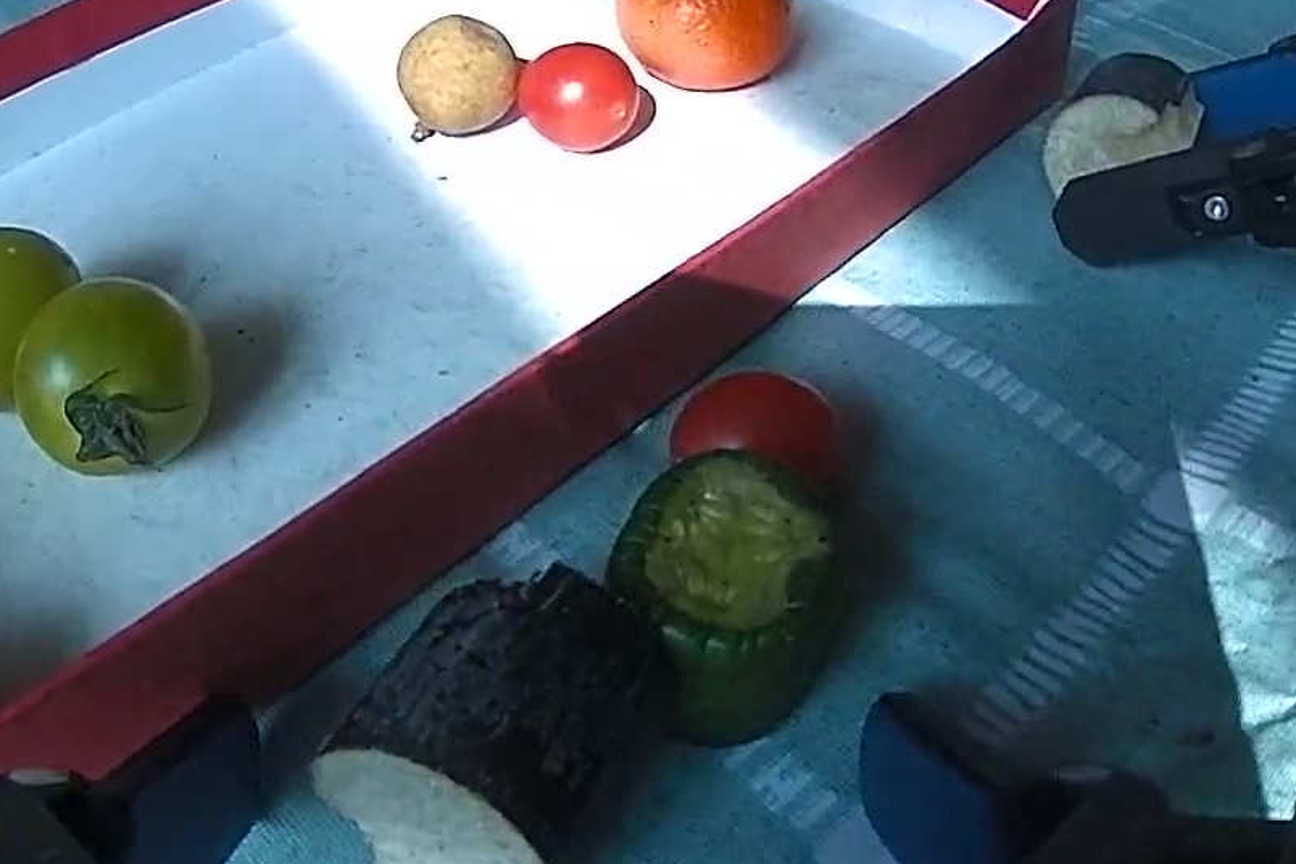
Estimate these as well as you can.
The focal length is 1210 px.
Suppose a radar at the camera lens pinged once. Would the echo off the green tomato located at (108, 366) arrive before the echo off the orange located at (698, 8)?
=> yes
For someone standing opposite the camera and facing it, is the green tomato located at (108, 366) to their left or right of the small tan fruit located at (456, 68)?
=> right
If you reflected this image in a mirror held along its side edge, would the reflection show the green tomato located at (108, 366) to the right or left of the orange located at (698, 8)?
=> right
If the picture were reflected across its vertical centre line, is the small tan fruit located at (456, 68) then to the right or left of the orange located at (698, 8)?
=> right
